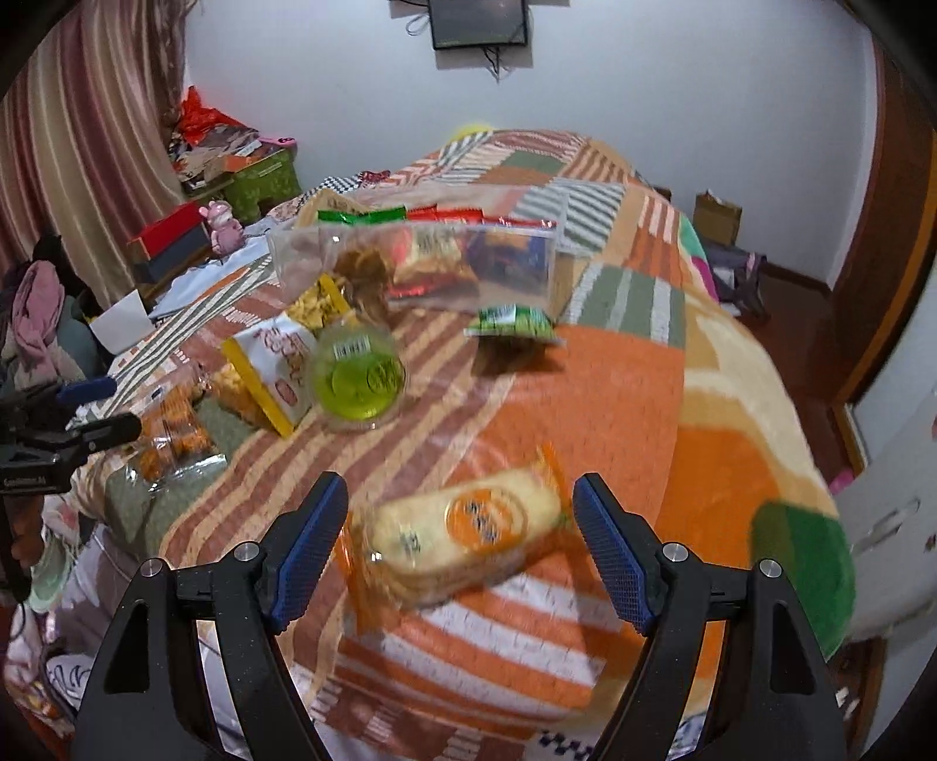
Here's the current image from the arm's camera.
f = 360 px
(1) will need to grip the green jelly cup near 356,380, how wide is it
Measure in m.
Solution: About 0.053 meters
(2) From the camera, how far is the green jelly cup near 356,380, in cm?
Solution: About 18.6 centimeters
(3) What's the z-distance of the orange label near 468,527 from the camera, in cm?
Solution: About 12.5 centimeters
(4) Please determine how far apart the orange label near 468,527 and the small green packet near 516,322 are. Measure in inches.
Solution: About 4.8 inches
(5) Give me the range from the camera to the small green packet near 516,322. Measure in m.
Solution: About 0.203 meters
